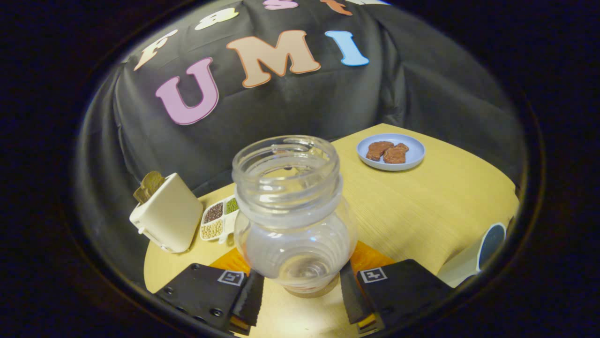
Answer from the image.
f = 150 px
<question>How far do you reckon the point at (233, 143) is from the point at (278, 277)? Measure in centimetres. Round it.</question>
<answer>~58cm.</answer>
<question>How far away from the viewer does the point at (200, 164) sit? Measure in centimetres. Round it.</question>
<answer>~53cm.</answer>
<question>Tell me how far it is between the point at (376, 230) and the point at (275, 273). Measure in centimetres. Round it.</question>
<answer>~19cm.</answer>
